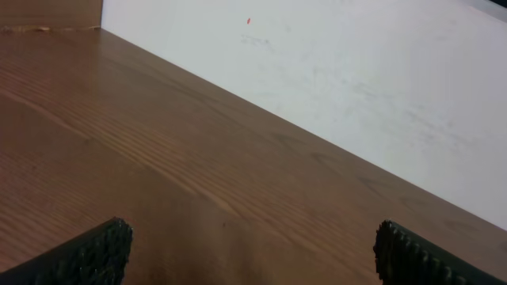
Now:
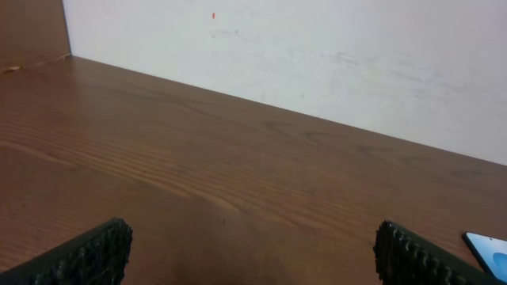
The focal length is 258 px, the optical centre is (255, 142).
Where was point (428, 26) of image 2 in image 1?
[451, 77]
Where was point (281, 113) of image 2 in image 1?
[292, 129]
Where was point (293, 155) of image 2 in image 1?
[298, 173]
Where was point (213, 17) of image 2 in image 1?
[248, 22]
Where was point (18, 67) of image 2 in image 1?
[48, 28]
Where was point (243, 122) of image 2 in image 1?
[255, 130]
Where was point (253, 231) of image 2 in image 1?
[250, 240]
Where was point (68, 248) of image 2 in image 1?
on the gripper
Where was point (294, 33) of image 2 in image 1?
[322, 55]
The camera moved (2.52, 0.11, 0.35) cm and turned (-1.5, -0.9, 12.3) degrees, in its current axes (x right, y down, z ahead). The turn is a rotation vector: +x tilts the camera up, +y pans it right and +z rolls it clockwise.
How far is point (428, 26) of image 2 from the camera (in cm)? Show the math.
Same point in image 1: (451, 77)
Lens distortion: small
Corrected for the turn = (451, 77) rotated by (1.5, 0.9, -12.3) degrees = (440, 27)
Shift in x = 440 - 428 = 12 px
Pixels from centre = 440 - 255 = 185 px
Depth = (focal length · move right - pixels from centre · move ahead) / shift = (258 · 2.52 - 185 · 0.35) / 12 = (650.16 - 64.75) / 12 = 585.41 / 12 = 48.8 cm
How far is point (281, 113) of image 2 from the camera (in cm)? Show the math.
Same point in image 1: (292, 129)
Lens distortion: small
Corrected for the turn = (292, 129) rotated by (1.5, 0.9, -12.3) degrees = (292, 114)
Shift in x = 292 - 281 = 11 px
Pixels from centre = 292 - 255 = 37 px
Depth = (focal length · move right - pixels from centre · move ahead) / shift = (258 · 2.52 - 37 · 0.35) / 11 = (650.16 - 12.95) / 11 = 637.21 / 11 = 57.9 cm
